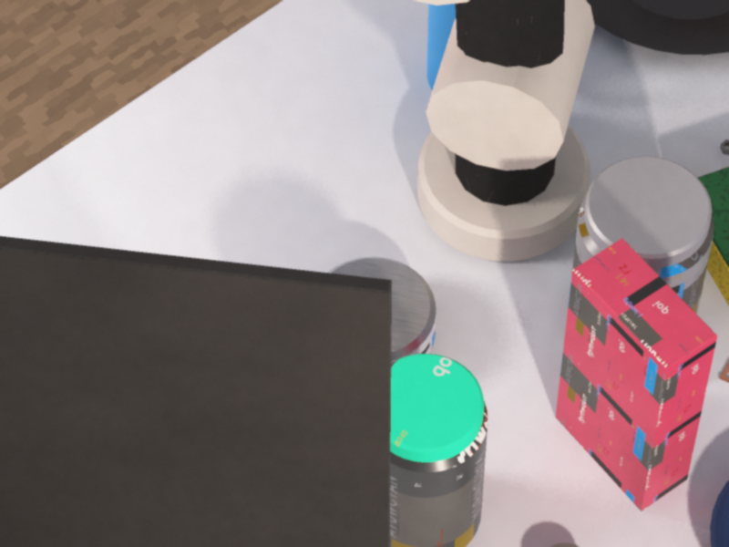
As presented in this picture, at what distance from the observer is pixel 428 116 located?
1615 mm

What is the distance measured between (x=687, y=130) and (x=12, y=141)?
3.619 ft

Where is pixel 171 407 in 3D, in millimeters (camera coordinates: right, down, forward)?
(-99, 69, 1284)

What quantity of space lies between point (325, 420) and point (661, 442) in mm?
338

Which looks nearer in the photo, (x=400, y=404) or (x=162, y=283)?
(x=162, y=283)

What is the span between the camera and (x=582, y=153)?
1.725 m

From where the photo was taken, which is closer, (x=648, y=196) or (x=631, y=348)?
(x=631, y=348)

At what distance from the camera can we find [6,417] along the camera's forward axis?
4.317ft

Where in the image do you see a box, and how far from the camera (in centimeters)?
[633, 373], 150.5 centimeters

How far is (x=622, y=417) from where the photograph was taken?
5.094 ft

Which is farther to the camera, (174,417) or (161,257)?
(174,417)

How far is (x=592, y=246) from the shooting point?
1.595 meters

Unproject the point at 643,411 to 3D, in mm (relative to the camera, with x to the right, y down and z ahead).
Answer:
(171, 84, 1522)

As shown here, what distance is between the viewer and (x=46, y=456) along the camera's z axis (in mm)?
1346

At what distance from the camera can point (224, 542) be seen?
55.16 inches

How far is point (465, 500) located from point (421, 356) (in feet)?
0.318

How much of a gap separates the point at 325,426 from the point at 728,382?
1.523 feet

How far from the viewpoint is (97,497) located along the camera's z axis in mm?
1377
